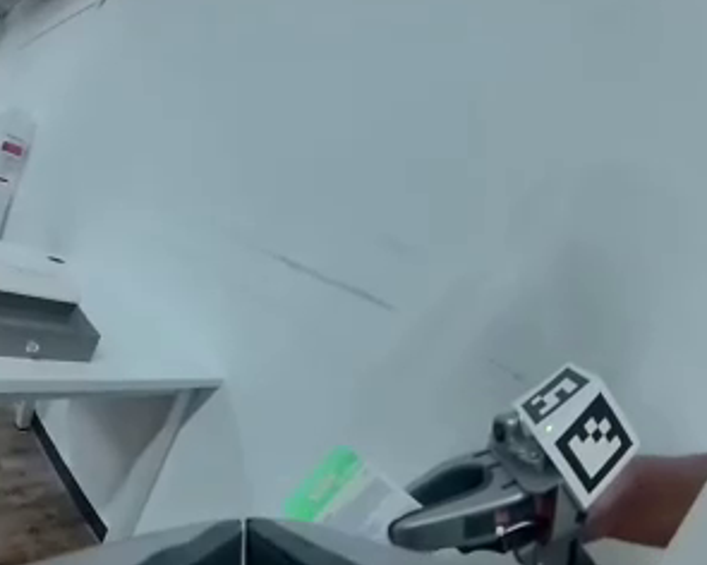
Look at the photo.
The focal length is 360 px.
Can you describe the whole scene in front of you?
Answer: A pale wall with a few dark scuff marks fills most of the view, with a white table and a grey box-like object on the left. At the lower right, an arm extends in beside a gripper device carrying a cube with black-and-white square markers. The gripper is next to a green and white item, and a bit of brown wood-look floor shows at the lower left.
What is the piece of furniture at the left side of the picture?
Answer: A white table
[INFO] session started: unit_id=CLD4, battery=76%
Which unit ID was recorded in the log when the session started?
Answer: CLD4
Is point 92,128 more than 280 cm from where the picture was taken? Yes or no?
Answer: no
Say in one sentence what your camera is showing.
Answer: A gripper with a marker cube is beside a green and white item in front of a pale wall, with a white table off to the left.
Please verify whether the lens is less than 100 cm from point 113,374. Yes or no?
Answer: yes
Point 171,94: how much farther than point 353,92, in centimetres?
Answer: approx. 25.0 cm
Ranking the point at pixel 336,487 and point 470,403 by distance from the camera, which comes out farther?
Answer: point 470,403
